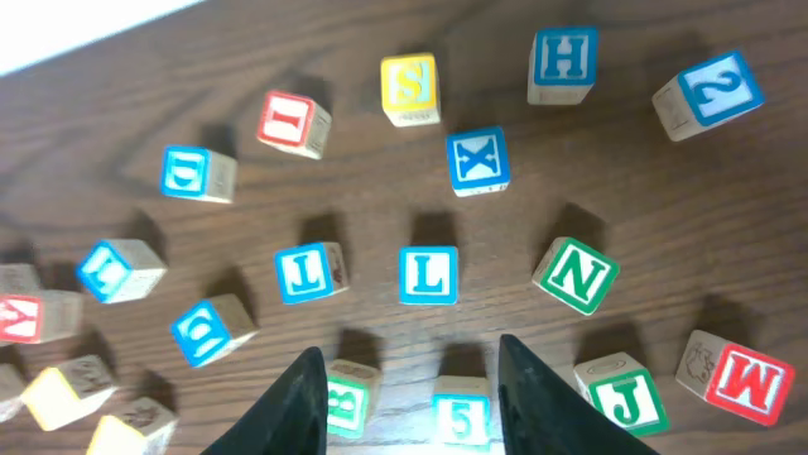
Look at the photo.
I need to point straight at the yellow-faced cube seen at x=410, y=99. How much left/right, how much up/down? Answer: 0.5 cm right, 4.1 cm up.
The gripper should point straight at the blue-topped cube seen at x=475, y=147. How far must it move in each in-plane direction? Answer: 3.9 cm right, 1.9 cm up.
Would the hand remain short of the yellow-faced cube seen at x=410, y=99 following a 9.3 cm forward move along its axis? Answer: Yep.
